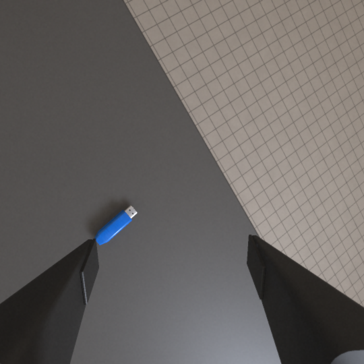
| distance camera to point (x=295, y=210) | 1.35 m |
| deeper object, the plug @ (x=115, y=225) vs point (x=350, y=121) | point (x=350, y=121) |
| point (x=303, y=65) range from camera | 1.33 m |
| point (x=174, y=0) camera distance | 1.14 m |
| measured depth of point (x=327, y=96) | 1.38 m |
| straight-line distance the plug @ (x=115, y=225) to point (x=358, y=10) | 1.56 m |
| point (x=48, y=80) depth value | 0.25 m |
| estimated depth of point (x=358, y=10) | 1.41 m |
